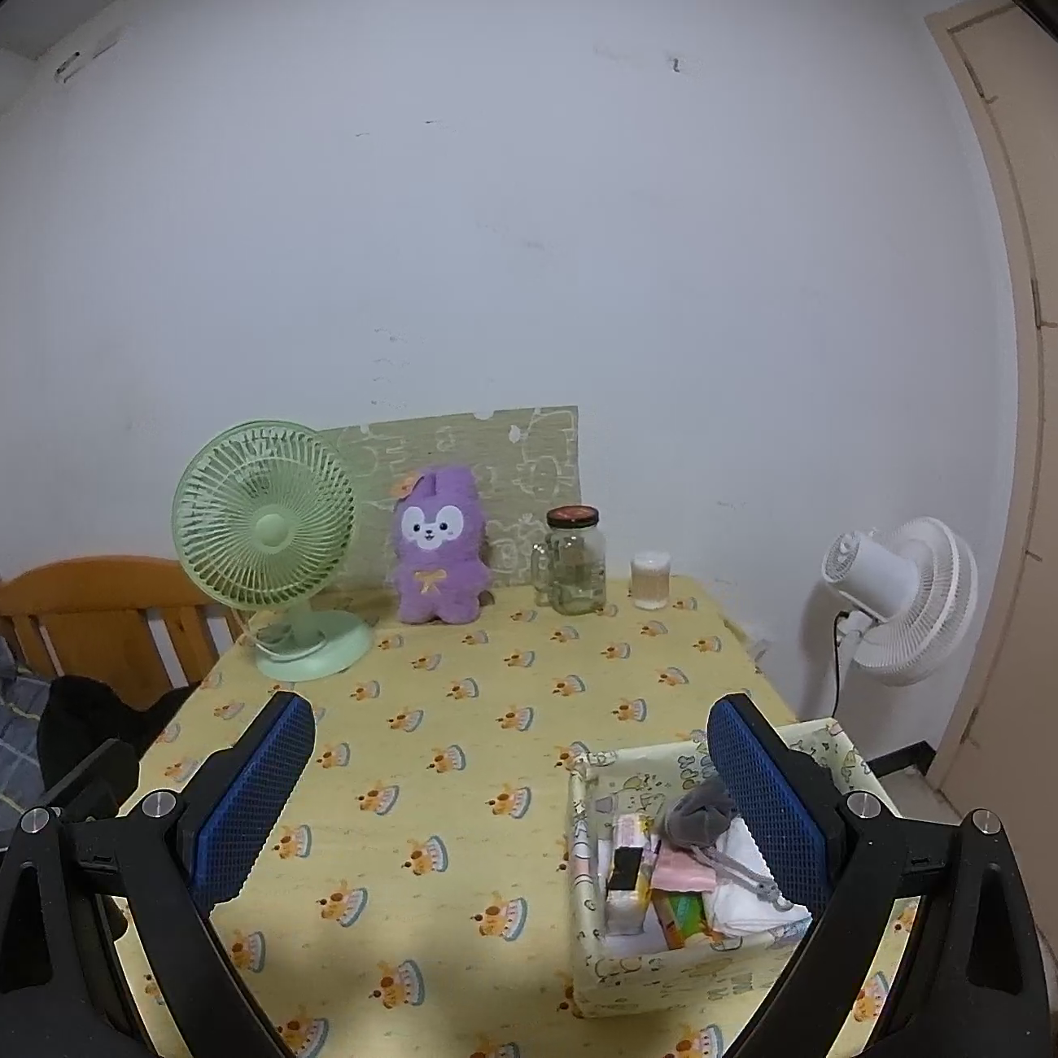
<question>From the camera's spot, on which side of the purple plush should I tell someone to look for the green desk fan at (262, 523), right or left?</question>
<answer>left</answer>
<question>Would it be wrong to deny that the white fan at (909, 582) is to the right of the purple plush, from the camera's perspective?</question>
<answer>yes</answer>
<question>With two side-by-side cameras at this spot, which would have the smaller pixel offset between views: the green desk fan at (262, 523) or the purple plush?</question>
<answer>the purple plush</answer>
<question>If the camera were centred on the green desk fan at (262, 523) and should pan to centre the white fan at (909, 582), which pan direction would be an error, left or right?</question>
<answer>left</answer>
